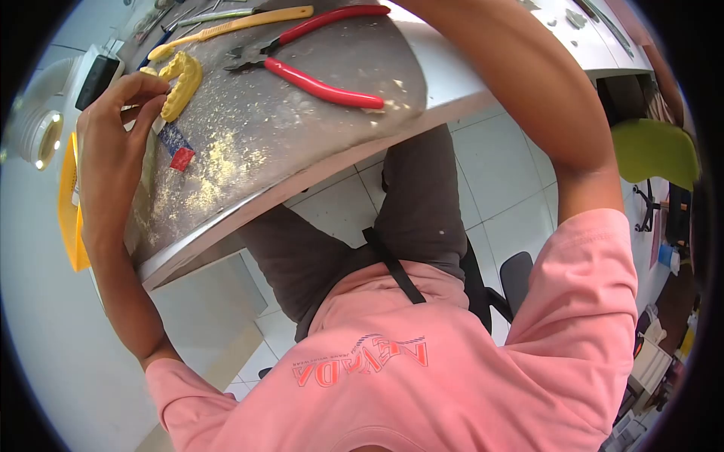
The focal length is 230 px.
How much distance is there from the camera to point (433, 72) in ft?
0.40

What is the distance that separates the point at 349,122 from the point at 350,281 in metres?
0.32

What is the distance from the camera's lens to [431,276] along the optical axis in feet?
1.30

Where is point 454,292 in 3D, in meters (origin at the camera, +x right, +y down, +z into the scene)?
(0.188, 0.111, 0.393)

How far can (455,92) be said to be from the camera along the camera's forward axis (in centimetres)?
12.4

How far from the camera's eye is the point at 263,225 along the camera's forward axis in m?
0.46

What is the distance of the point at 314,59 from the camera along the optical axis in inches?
4.93

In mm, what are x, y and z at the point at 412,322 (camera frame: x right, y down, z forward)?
(79, 119, 288)

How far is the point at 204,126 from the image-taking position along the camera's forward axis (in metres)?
0.14

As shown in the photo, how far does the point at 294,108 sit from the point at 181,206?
11.8 cm

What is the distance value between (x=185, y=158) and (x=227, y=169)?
1.69 inches

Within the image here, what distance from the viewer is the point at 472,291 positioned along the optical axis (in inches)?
20.93

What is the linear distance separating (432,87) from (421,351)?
25.9 centimetres

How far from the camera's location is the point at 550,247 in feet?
0.46

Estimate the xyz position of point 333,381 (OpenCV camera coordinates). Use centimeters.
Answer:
(-2.4, 18.0, 23.9)

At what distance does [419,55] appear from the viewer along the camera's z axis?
12.0 centimetres
